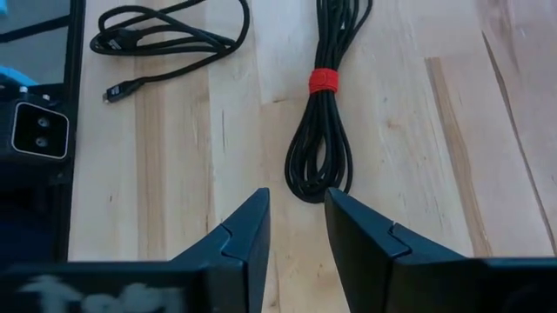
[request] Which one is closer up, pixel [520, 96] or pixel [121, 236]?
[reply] pixel [520, 96]
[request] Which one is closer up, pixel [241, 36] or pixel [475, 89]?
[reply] pixel [475, 89]
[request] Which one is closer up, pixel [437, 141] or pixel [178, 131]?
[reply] pixel [437, 141]
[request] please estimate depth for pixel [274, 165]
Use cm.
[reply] about 22.2 centimetres
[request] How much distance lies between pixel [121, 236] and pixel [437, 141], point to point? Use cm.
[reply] about 26.0 centimetres
